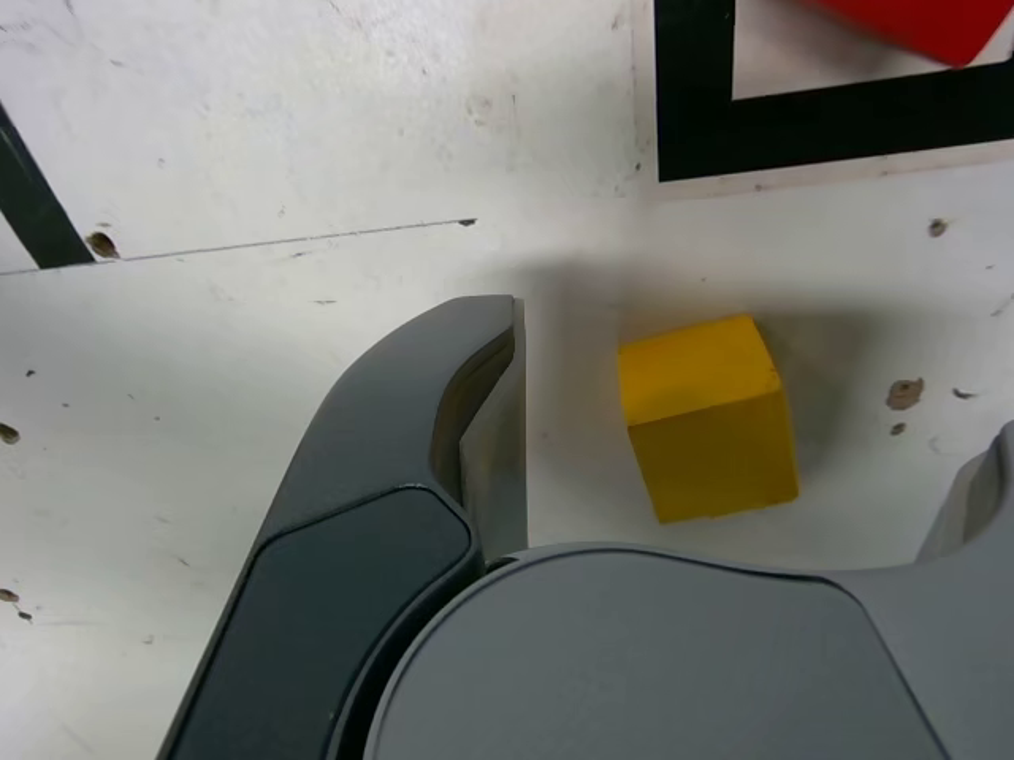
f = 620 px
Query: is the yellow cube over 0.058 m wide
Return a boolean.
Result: False
